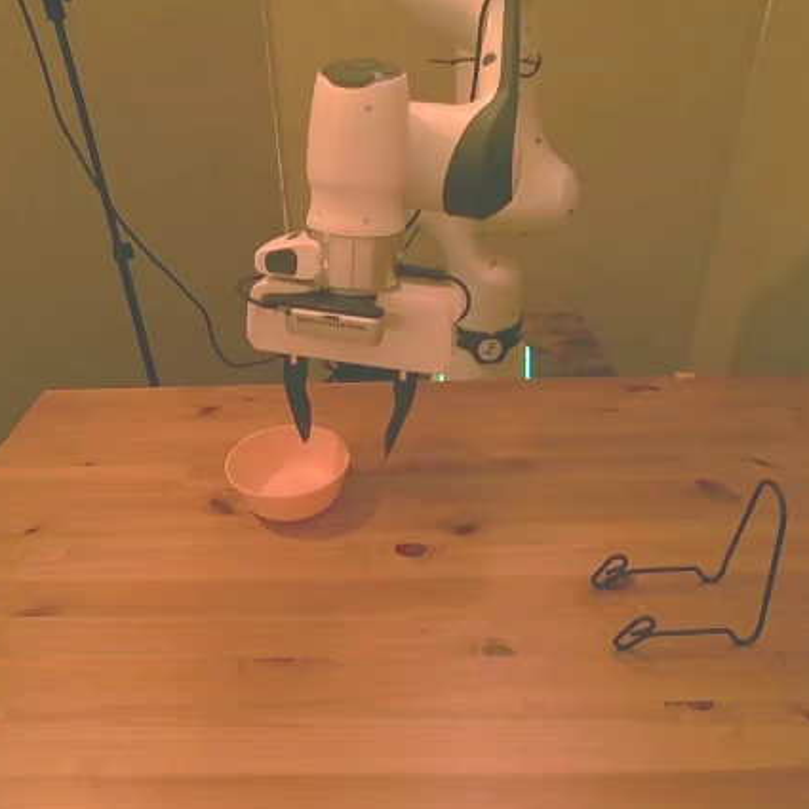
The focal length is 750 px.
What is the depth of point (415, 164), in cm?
66.9
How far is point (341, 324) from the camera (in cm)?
69.6
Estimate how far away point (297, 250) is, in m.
0.656
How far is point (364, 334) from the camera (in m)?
0.695
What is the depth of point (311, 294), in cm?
68.4
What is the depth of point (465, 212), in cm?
68.8
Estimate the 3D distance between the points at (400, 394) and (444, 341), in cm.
7.3
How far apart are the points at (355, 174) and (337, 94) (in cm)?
6.0
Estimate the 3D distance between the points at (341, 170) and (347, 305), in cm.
11.8
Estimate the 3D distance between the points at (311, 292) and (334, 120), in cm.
15.0
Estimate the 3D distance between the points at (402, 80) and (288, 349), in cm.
25.6
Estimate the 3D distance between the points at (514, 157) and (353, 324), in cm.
20.5
